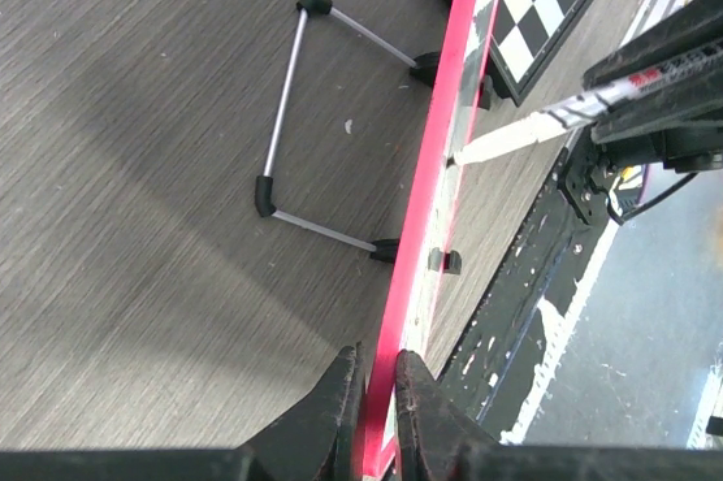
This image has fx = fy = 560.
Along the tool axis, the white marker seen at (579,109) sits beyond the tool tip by 80 mm.
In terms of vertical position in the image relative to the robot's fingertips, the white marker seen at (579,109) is further up.
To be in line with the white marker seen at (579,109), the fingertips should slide 65 mm to the right.
